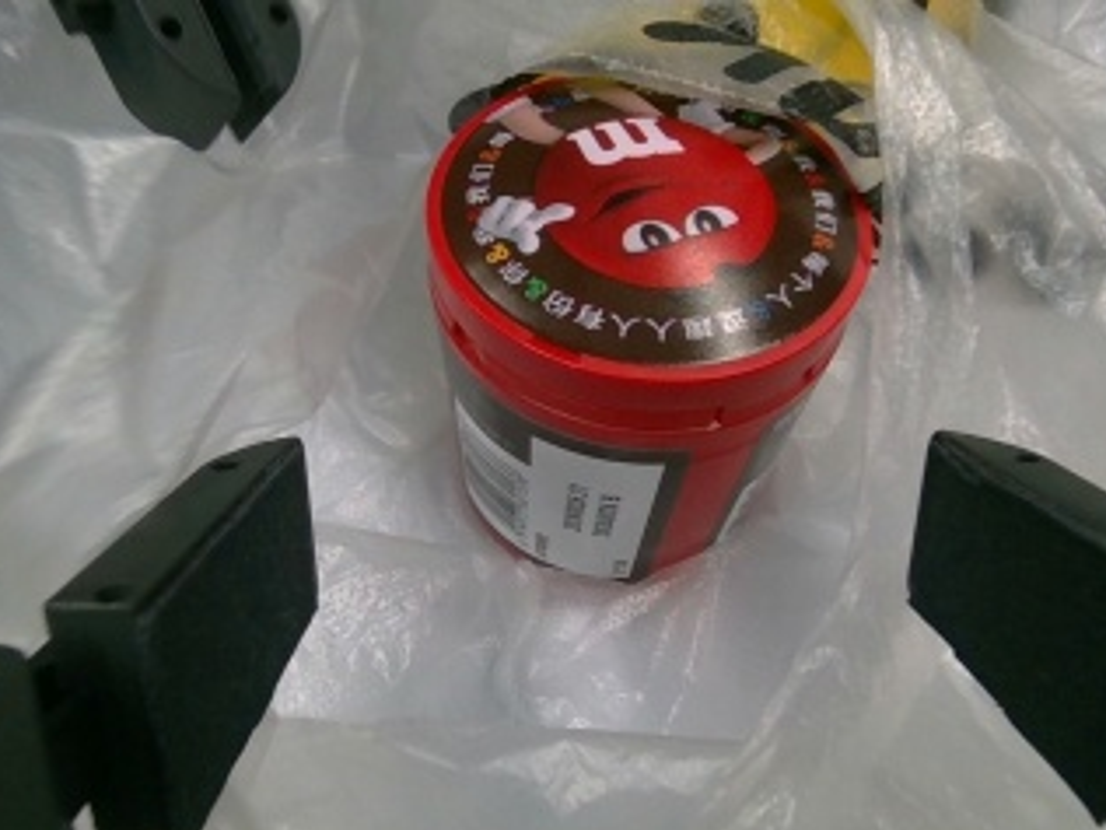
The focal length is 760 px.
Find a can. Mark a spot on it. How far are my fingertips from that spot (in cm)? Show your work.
Where the fingertips would meet: pixel (607, 478), depth ≈ 11.2 cm
Can: pixel (649, 229), depth ≈ 10.5 cm
Ahead = object depth - fingertip depth = 10.5 - 11.2 = -0.7 cm
Right of the fingertips ≈ 0.5 cm
Down from the fingertips ≈ -3.5 cm
Total distance = √(ahead² + right² + down²) = √((-0.7)² + 0.5² + (-3.5)²) = 3.6 cm
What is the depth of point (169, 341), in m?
0.183
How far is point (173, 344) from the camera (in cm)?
18.2
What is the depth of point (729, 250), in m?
0.104
